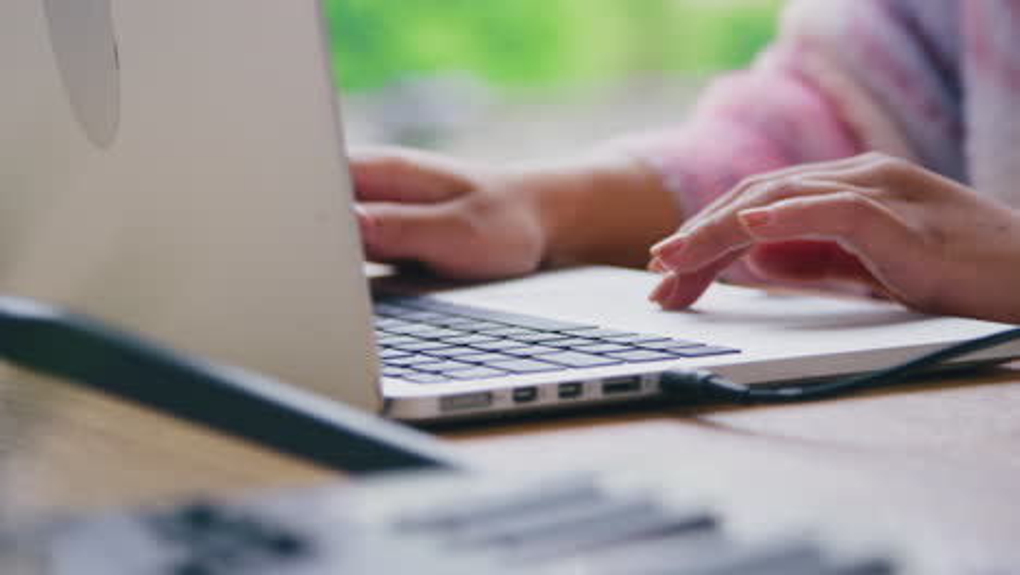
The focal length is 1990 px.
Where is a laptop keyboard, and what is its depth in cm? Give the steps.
Location: (506, 345)
Edge pixels: (375, 332), (733, 349)
Size in the image = √((733 - 375)² + (349 - 332)²) = 358 px
True size ≈ 12.0 cm
Depth = focal length · true size / size in the image = 1990 · 12.0 / 358 = 66.7 cm
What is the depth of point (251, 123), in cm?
61.0
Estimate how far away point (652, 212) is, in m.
0.95
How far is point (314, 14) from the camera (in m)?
0.60
